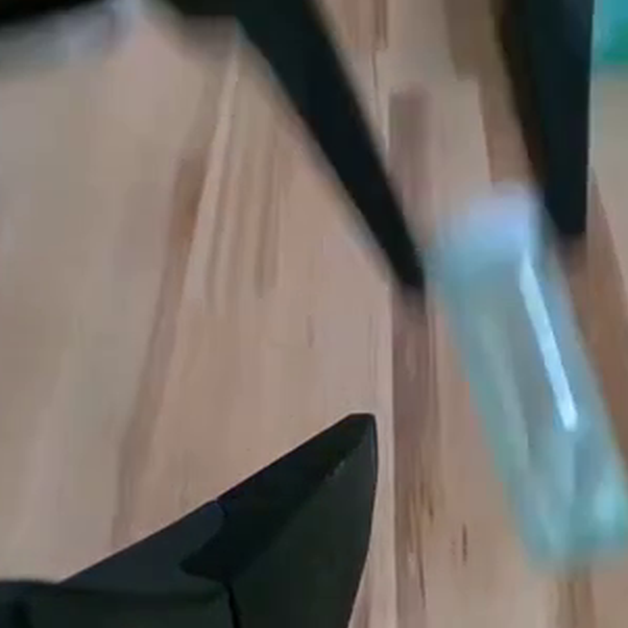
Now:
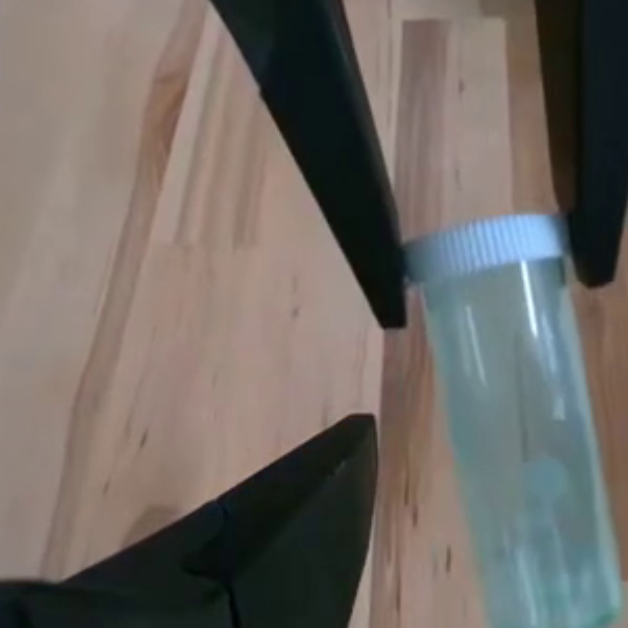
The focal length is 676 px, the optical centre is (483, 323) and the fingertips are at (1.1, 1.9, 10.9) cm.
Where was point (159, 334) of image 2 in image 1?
[195, 376]
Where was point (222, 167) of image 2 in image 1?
[240, 233]
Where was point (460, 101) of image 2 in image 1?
[443, 154]
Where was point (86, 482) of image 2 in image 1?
[138, 513]
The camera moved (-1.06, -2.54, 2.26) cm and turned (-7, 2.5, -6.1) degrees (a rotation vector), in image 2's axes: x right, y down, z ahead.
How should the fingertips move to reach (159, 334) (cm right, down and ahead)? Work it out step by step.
Match in image 1: (195, 376)
Lens distortion: small
Corrected for the turn = (195, 376) rotated by (7, -2.5, 6.1) degrees = (160, 261)
Disparity in y = 261 - 334 = -73 px
Pixels from centre = 261 - 323 = -62 px
Depth = (focal length × move down - pixels from centre × move ahead) / disparity = (676 × (-2.54) - (-62) × 2.26) / (-73) = (-1717.04 - (-140.12)) / (-73) = -1576.92 / (-73) = 21.6 cm
Right of the camera = (x - centre x) × depth / focal length = (159 - 483) × 21.6 / 676 = -10.4 cm
Down from the camera = (y - centre y) × depth / focal length = (334 - 323) × 21.6 / 676 = 0.4 cm
From the fingertips = (right, down, depth) - fingertips = (-10.4, 0.4, 21.6) - (1.1, 1.9, 10.9) = (-11.5, -1.5, 10.7) cm
Would closing now pinch that exact spot? no
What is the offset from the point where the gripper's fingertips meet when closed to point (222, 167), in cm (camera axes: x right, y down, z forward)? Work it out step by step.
Match in image 1: (240, 233)
Lens distortion: small
Corrected for the turn = (240, 233) rotated by (7, -2.5, 6.1) degrees = (215, 117)
Disparity in y = 117 - 167 = -50 px
Pixels from centre = 117 - 323 = -206 px
Depth = (focal length × move down - pixels from centre × move ahead) / disparity = (676 × (-2.54) - (-206) × 2.26) / (-50) = (-1717.04 - (-465.56)) / (-50) = -1251.48 / (-50) = 25.0 cm
Right of the camera = (x - centre x) × depth / focal length = (222 - 483) × 25.0 / 676 = -9.7 cm
Down from the camera = (y - centre y) × depth / focal length = (167 - 323) × 25.0 / 676 = -5.8 cm
From the fingertips = (right, down, depth) - fingertips = (-9.7, -5.8, 25.0) - (1.1, 1.9, 10.9) = (-10.8, -7.7, 14.1) cm
Would closing now pinch that exact spot? no
